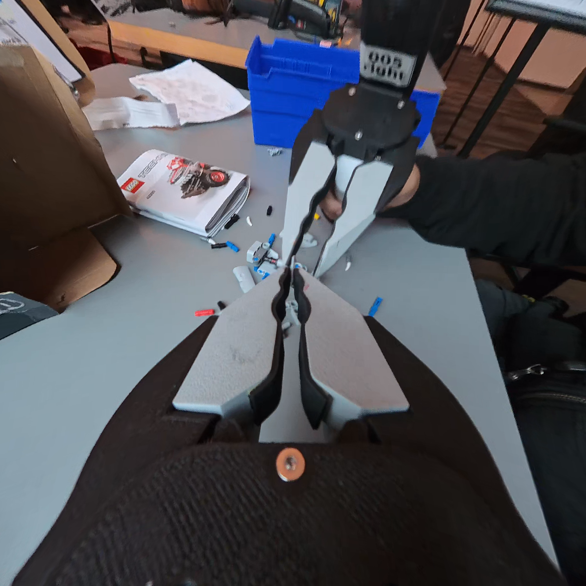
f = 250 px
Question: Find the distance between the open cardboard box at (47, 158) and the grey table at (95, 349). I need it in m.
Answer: 0.166m

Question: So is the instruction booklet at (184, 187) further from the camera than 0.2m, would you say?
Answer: yes

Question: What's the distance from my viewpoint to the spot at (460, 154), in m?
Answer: 0.735m

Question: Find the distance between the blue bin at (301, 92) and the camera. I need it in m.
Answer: 0.353m

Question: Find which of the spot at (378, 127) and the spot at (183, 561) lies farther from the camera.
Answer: the spot at (378, 127)

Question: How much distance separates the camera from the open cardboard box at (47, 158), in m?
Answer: 0.207m

